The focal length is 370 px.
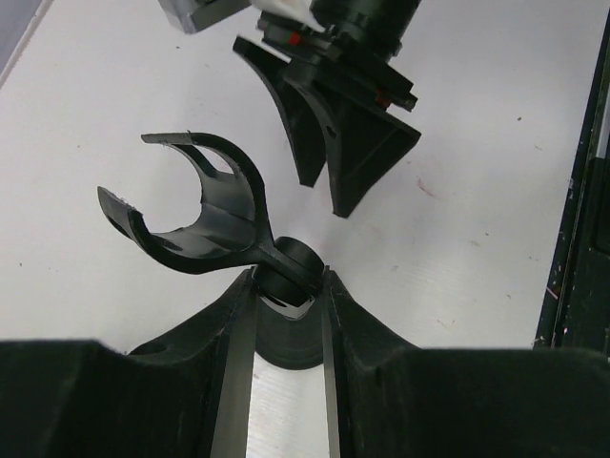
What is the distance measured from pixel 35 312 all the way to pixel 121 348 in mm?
109

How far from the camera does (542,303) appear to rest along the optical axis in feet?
1.320

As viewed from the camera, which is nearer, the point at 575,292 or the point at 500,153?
the point at 575,292

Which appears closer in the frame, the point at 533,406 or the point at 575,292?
the point at 533,406

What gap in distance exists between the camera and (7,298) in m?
0.416

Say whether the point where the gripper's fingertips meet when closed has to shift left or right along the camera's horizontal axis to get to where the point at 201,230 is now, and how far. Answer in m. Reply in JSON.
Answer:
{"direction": "left", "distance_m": 0.030}

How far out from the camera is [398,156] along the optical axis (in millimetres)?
251

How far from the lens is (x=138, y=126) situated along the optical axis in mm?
458

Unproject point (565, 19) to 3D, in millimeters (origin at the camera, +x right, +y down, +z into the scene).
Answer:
(332, -275, 476)

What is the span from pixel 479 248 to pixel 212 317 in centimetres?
38.6

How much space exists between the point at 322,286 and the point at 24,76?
21.83 inches

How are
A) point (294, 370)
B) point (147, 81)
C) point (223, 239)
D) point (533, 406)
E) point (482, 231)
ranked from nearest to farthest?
point (533, 406) → point (223, 239) → point (294, 370) → point (482, 231) → point (147, 81)

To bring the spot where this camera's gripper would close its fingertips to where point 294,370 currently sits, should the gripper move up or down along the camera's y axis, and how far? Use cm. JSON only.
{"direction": "down", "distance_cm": 12.5}

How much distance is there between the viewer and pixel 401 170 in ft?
1.431

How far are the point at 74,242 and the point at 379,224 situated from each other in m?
0.352

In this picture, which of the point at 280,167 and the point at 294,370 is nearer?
the point at 294,370

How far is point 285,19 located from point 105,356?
0.198 metres

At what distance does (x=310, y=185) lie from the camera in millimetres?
309

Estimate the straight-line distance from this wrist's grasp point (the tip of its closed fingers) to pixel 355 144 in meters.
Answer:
0.122

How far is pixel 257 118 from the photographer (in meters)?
0.456

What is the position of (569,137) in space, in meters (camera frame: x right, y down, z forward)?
(0.313, -0.114, 0.441)

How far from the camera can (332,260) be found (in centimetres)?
41.6

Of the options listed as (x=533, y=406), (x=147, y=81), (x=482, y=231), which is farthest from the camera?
(x=147, y=81)

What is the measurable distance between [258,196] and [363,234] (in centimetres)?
32.0

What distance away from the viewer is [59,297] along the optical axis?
0.415m

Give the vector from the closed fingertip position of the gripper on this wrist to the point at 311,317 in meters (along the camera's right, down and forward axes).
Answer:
(0.010, 0.069, 0.241)

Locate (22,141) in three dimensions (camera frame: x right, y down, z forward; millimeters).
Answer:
(-354, -114, 458)
